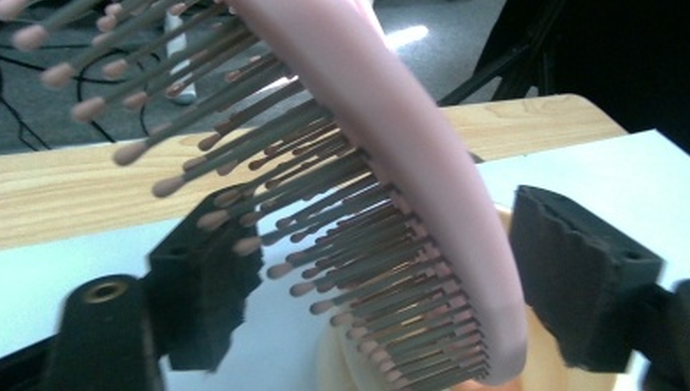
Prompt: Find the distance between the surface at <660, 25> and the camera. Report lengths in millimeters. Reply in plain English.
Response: Close to 838 mm.

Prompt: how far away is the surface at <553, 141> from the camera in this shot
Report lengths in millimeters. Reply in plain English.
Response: Somewhere near 405 mm.

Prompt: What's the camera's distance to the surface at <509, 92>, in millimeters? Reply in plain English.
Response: Somewhere near 1293 mm.

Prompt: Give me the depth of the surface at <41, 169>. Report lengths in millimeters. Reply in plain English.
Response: 267 mm.

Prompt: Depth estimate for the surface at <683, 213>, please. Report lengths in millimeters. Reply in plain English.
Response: 335 mm.

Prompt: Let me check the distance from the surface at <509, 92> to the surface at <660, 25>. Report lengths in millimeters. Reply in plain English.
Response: roughly 477 mm

